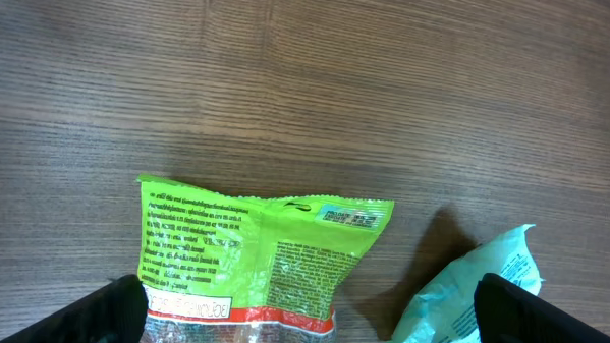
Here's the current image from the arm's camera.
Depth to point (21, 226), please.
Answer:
181 mm
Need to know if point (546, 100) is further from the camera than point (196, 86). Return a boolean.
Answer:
True
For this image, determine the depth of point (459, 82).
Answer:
241 mm
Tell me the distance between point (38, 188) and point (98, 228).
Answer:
37 mm
